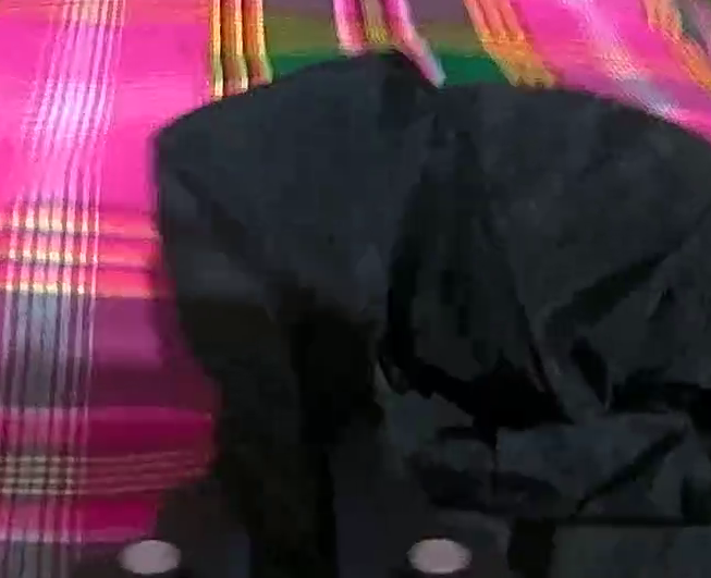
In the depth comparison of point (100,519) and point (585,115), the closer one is point (100,519).
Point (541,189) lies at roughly 19.9 cm from the camera.
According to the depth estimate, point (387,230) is 16.7 cm from the camera.
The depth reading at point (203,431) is 18.3 cm.
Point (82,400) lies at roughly 17.8 cm from the camera.
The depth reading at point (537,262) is 18.1 cm.
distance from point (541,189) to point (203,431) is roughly 12.3 cm
